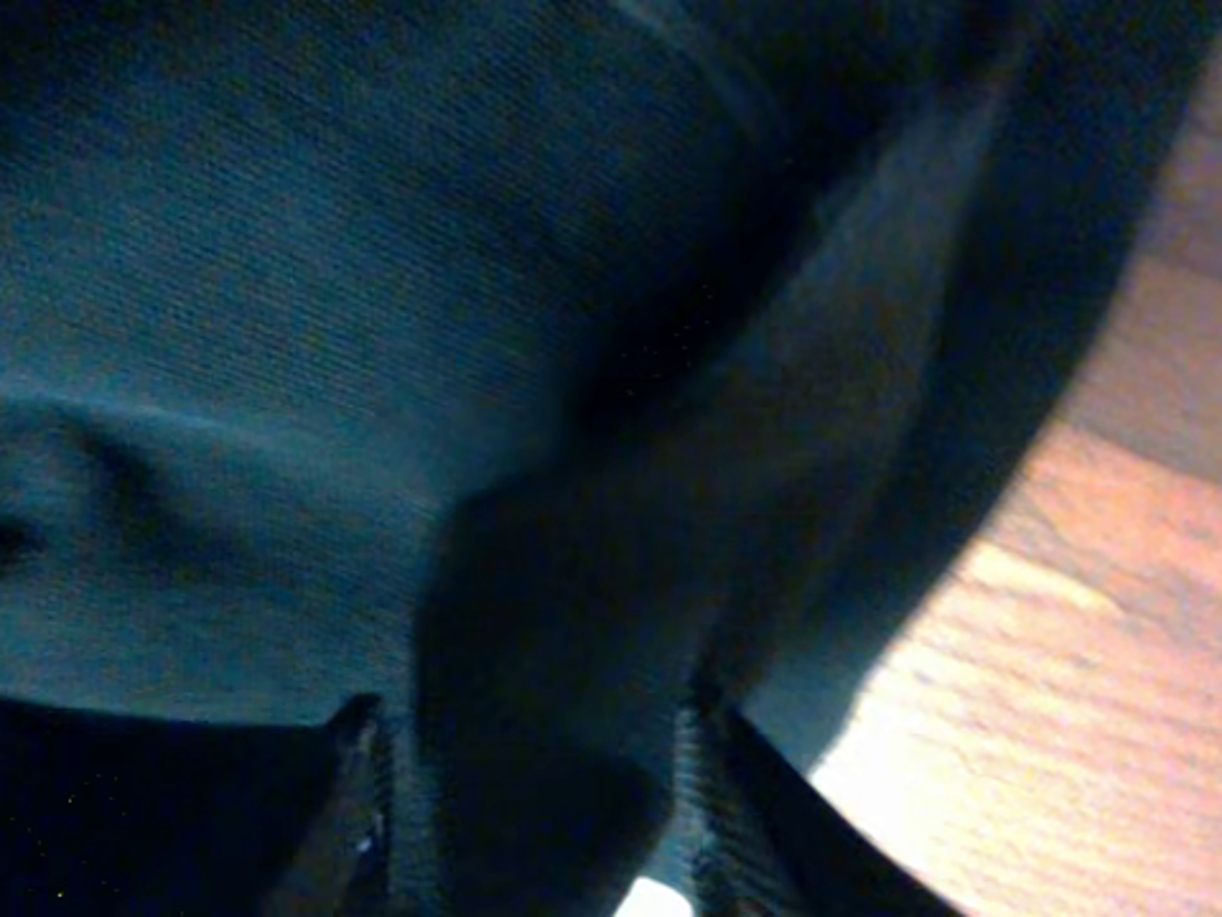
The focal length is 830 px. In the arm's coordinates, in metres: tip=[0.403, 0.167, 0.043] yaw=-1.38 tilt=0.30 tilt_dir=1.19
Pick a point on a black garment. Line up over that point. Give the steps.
Black garment: pixel (439, 355)
Going straight down, the gripper lands at: (589, 616)
Offset right in the picture ≈ -0.023 m
Offset up in the picture ≈ 0.041 m
Picture right, in the arm's axes = (cos(yaw), sin(yaw)) = (cos(-1.38), sin(-1.38)) = (0.190, -0.982)
Picture up, in the arm's axes = (-sin(yaw), cos(yaw)) = (0.982, 0.190)
Move = offset right × picture right + offset up × picture up = -0.023 × (0.190, -0.982) + 0.041 × (0.982, 0.190) = (0.036, 0.030) m
New position = tip + move = (0.403, 0.167) + (0.036, 0.030) = (0.439, 0.197) m
Distance to move = √(0.036² + 0.030²) = 0.047 m
Lined up before the move (within 0.02 m)? 0.047 ≥ 0.02, so no
